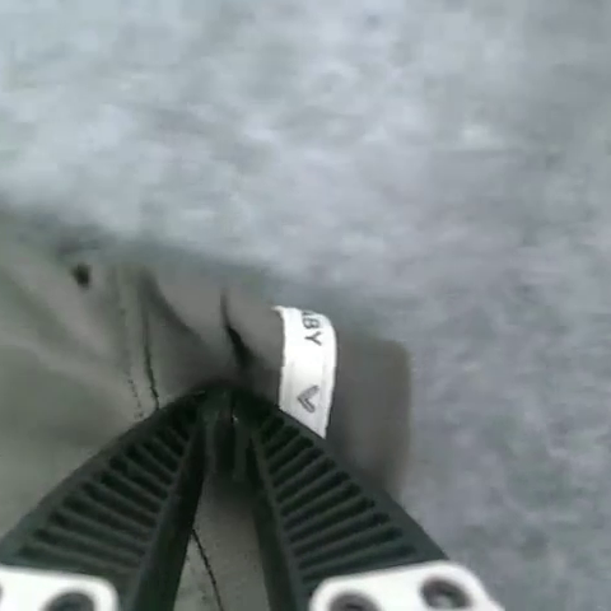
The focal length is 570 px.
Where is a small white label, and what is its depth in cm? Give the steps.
Position in the image: (304, 363)
Edges: (281, 372), (335, 370)
Apparent span = sqrt((335 - 281)**2 + (372 - 370)**2) = 54 px
Physical span ~ 1.1 cm
Depth = focal length * physical span / apparent span = 570 * 1.1 / 54 = 11.6 cm
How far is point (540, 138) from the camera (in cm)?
12.4
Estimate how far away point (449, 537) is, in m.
0.136
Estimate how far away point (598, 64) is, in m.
0.123
